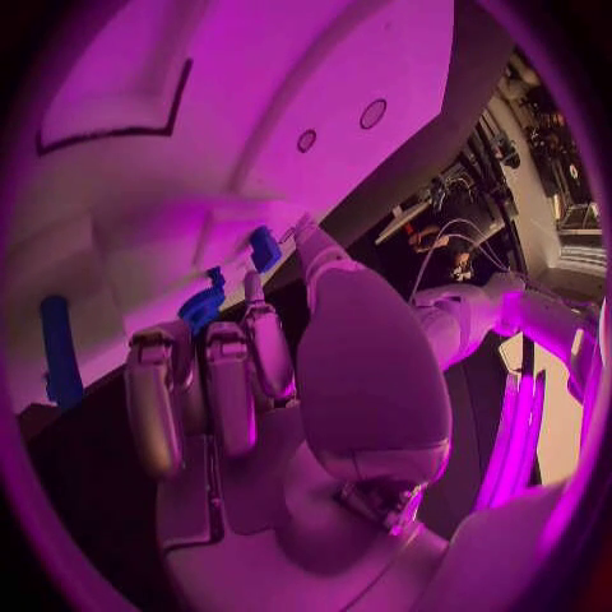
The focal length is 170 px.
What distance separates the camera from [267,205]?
11.7 centimetres

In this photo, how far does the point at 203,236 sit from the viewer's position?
0.10 metres

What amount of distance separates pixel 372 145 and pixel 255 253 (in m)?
0.13

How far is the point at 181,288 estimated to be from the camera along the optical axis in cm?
14.1

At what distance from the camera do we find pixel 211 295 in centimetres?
18.3

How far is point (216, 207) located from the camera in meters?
0.09

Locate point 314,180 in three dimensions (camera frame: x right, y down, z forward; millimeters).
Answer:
(10, -80, 122)

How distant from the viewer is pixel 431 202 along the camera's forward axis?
105.4 cm

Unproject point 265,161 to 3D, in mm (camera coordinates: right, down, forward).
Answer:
(-19, -62, 79)

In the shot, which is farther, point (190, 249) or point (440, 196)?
point (440, 196)

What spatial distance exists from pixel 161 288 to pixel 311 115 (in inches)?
5.71

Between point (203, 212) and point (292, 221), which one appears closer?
point (203, 212)

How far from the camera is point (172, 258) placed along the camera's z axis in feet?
0.32

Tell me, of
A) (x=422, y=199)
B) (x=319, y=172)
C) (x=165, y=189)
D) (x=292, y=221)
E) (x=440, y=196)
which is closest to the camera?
(x=165, y=189)

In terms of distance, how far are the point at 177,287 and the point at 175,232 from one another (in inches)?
2.64

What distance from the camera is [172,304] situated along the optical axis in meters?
0.15

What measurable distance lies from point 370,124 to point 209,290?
0.20 metres

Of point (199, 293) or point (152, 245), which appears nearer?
point (152, 245)

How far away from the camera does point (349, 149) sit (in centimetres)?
10.8

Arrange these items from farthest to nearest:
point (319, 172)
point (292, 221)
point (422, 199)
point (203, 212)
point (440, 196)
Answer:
point (422, 199) → point (440, 196) → point (292, 221) → point (319, 172) → point (203, 212)

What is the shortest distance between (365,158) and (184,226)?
0.511 feet

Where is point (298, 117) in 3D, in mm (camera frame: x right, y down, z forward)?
(-1, -71, 63)

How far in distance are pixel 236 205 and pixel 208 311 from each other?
0.13 meters
